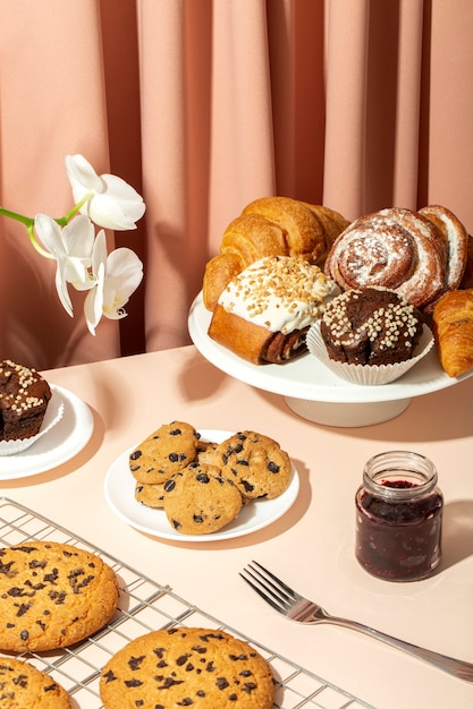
- Euclidean distance the small white plate at <158, 518> to the chocolate chip cookie at <186, 673>: 16.8 cm
- measured depth of the chocolate chip cookie at <186, 673>: 88.3 cm
- Euclidean the croissant at <270, 239>–the spot at <278, 276>: 6.6 cm
